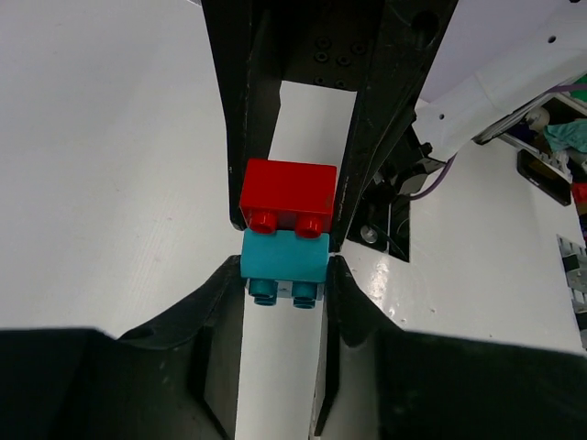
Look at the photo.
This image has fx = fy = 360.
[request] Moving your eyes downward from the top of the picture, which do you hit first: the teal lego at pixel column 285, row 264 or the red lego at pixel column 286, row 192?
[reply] The red lego
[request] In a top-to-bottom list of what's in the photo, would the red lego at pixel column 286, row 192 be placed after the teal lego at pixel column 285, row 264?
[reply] No
